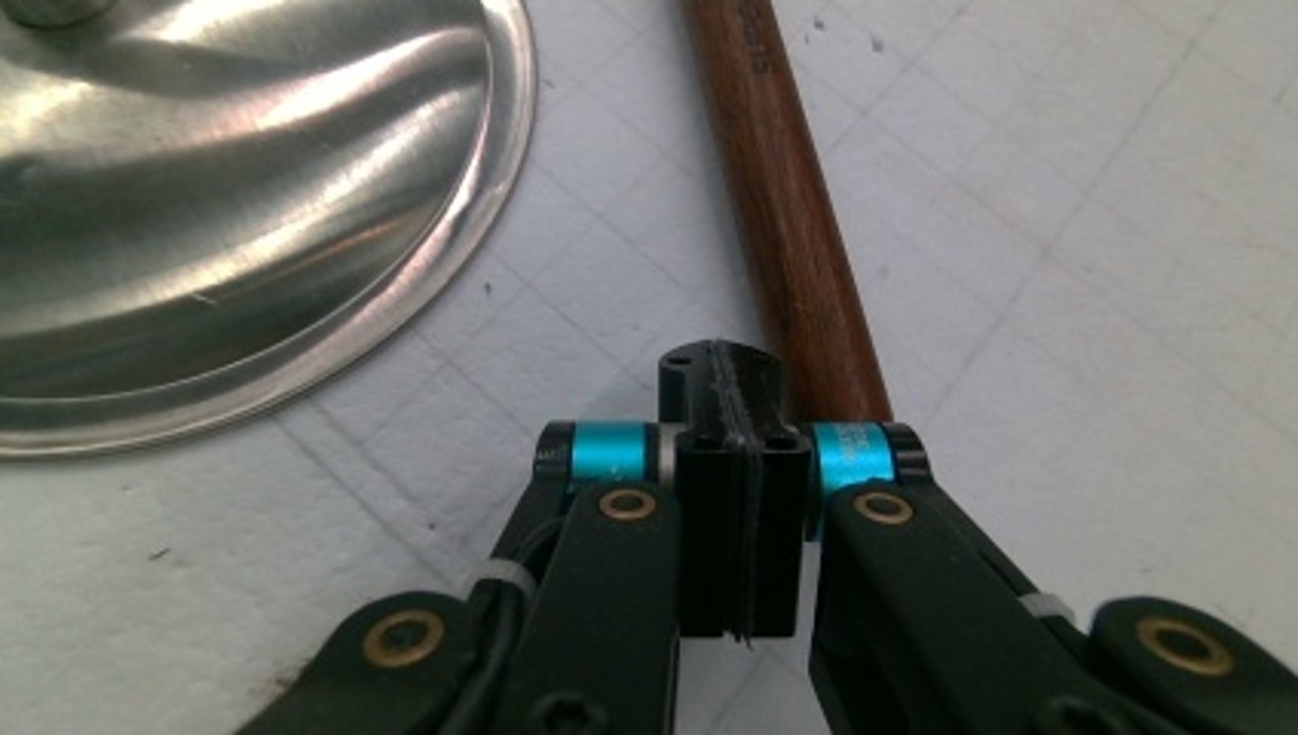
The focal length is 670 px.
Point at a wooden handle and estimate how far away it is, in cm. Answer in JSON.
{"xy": [809, 301], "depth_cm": 10.1}
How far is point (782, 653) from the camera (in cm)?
10.4
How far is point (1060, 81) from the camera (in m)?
0.151
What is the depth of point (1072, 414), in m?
0.124
